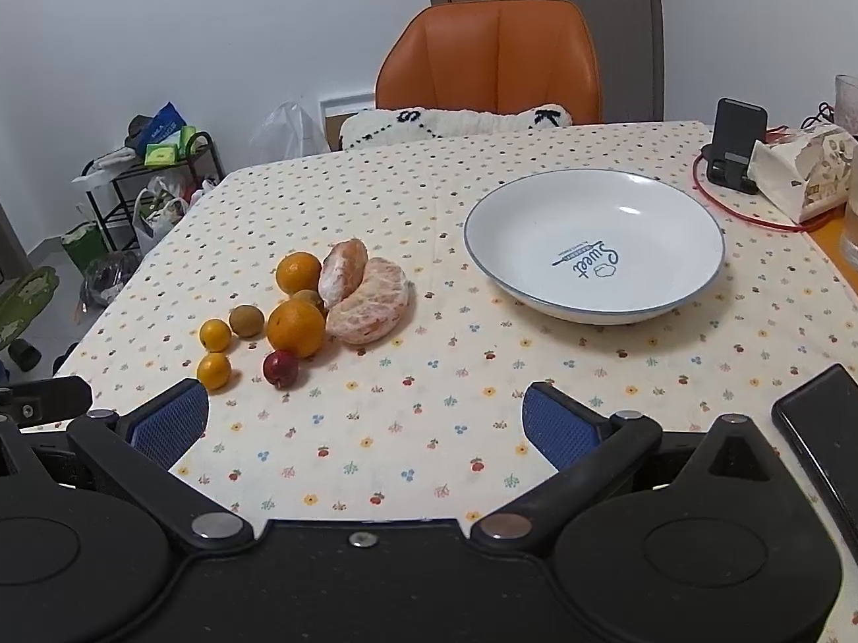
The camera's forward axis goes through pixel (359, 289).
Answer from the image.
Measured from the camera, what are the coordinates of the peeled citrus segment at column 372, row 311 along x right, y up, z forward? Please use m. (0.006, -0.032, 0.349)
